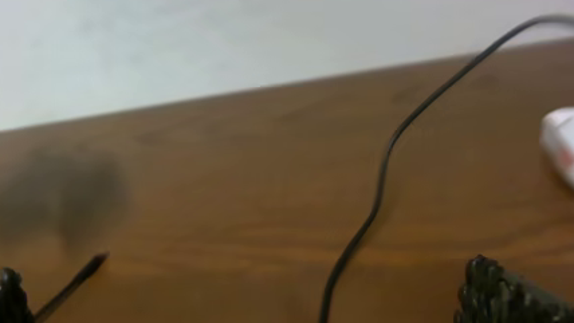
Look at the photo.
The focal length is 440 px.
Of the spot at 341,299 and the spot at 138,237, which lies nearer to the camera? the spot at 341,299
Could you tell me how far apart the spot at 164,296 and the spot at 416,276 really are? around 18.8 cm
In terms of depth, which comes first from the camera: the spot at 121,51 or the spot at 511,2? the spot at 511,2
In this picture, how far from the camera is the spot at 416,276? around 30.8 cm
